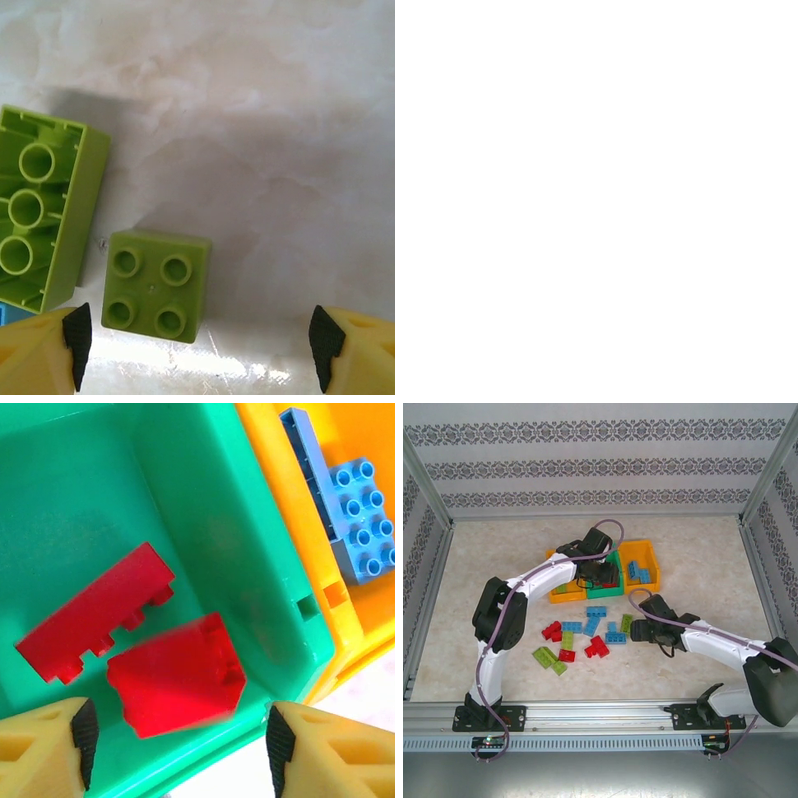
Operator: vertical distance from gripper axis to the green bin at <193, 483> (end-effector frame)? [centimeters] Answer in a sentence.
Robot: For the arm to point straight at the green bin at <193, 483>, its up/down shift in the gripper's own frame is 5cm up.
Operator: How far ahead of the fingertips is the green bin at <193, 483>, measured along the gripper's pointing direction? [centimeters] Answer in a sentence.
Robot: Along the gripper's pointing direction, the green bin at <193, 483> lies ahead of the fingertips by 6cm.
